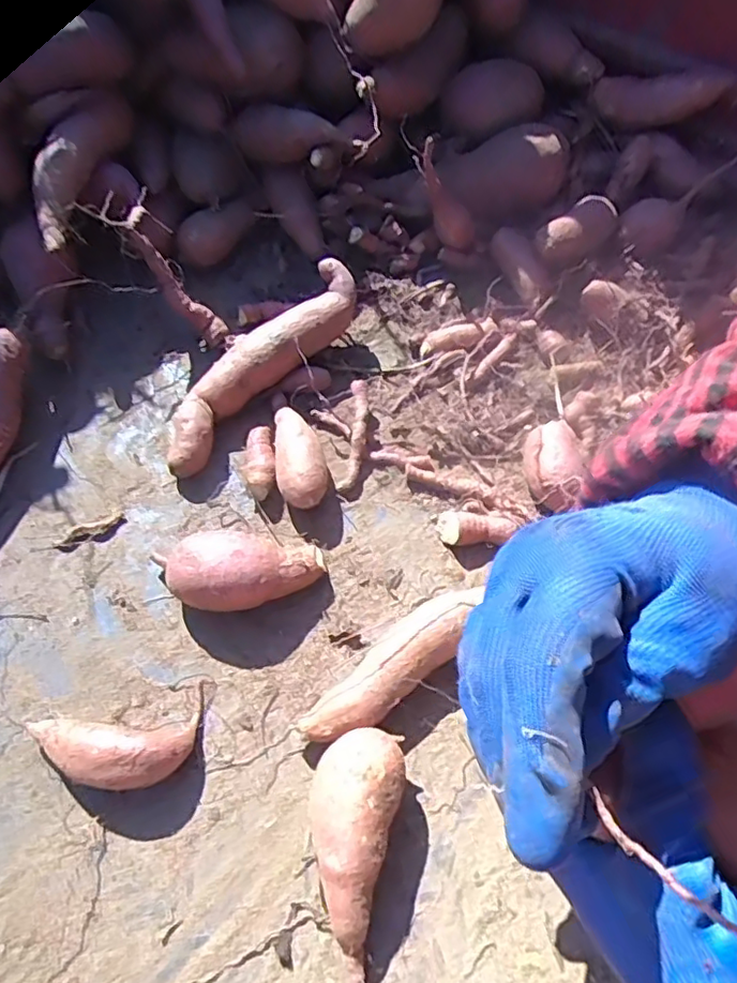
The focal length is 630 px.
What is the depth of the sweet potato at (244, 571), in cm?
39.9
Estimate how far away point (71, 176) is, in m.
0.46
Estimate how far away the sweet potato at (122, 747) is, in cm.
34.8
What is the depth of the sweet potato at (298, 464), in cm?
44.8
